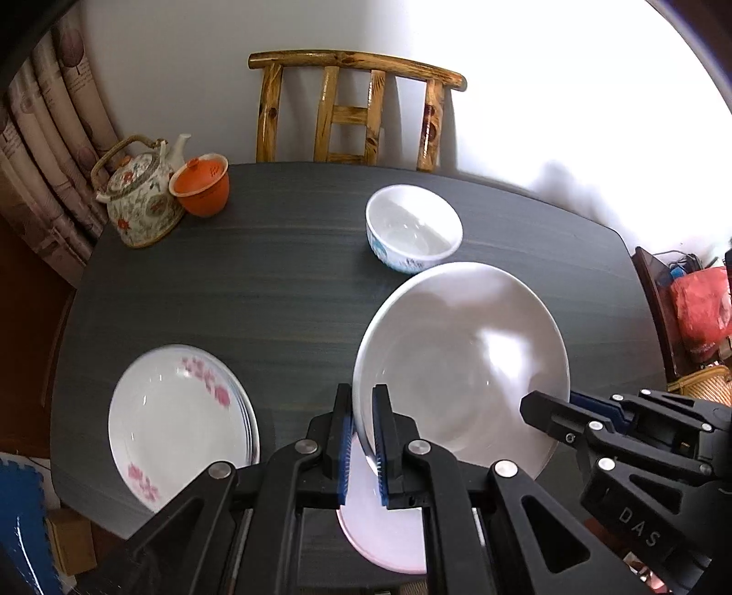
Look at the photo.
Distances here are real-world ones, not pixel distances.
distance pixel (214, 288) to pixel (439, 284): 0.285 m
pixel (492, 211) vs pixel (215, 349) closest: Pixel (215, 349)
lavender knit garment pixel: No lavender knit garment in view
